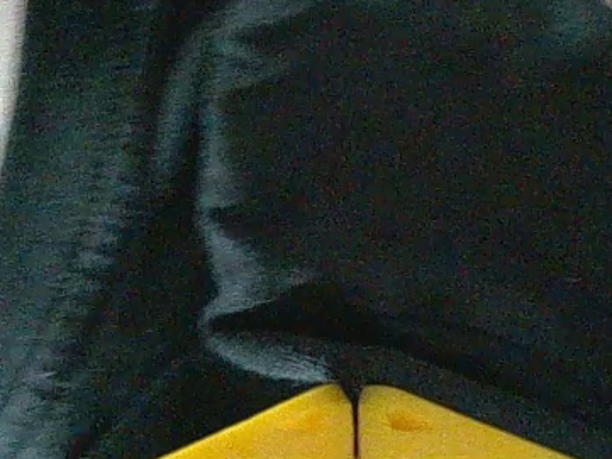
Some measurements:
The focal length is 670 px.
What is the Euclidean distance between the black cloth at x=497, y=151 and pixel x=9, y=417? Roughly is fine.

~106 mm

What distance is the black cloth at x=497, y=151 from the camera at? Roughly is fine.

~132 mm

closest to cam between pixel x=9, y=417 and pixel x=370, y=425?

Pixel x=370, y=425

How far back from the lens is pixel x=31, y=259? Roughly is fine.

~125 mm

